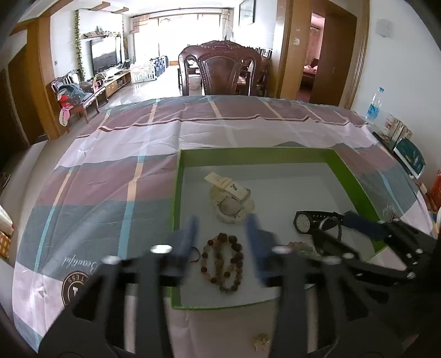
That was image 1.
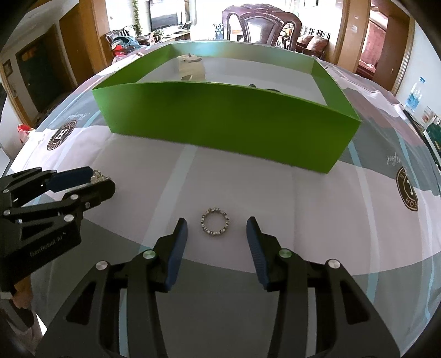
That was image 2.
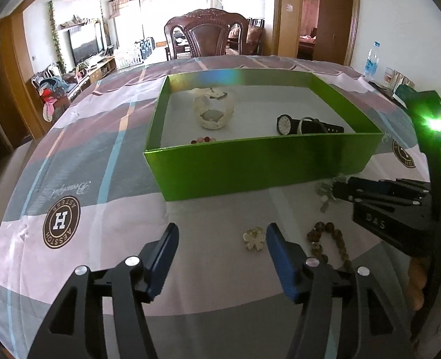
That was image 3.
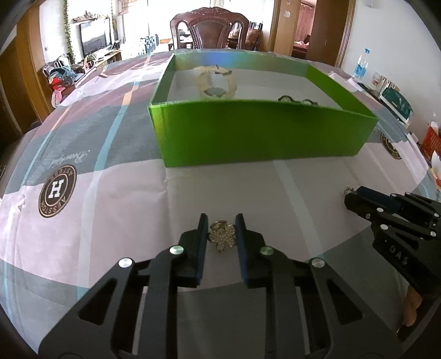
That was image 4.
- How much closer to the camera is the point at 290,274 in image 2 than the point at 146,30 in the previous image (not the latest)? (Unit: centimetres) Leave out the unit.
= 353.9
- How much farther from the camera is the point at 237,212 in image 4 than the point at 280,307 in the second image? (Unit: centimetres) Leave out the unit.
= 9.6
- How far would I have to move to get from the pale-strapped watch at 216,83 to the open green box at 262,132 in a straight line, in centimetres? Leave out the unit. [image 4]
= 13.2
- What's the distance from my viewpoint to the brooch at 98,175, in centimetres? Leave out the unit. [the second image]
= 14.3
